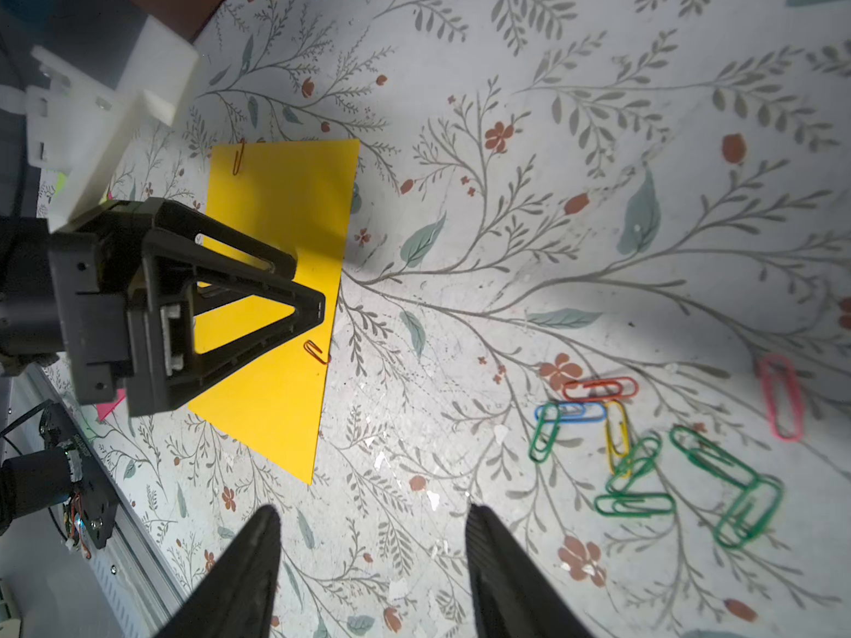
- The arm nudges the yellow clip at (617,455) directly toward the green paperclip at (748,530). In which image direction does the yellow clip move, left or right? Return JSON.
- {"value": "right"}
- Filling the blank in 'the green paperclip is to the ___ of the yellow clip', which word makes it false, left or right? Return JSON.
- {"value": "left"}
